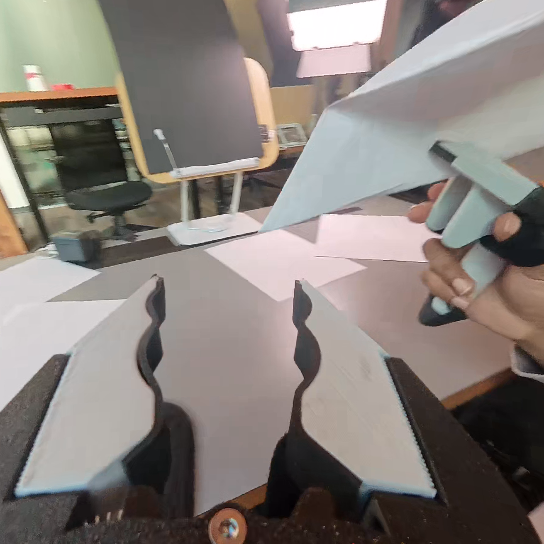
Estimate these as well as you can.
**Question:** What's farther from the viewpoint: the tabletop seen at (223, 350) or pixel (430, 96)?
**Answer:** The tabletop seen at (223, 350).

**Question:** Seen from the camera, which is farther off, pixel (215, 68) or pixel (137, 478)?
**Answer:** The more distant is pixel (215, 68).

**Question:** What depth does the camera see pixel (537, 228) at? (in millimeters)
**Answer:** About 251 mm.

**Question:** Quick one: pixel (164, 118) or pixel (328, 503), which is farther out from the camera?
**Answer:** Farther: pixel (164, 118)

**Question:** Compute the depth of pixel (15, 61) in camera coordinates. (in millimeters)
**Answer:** 3081 mm, roughly.

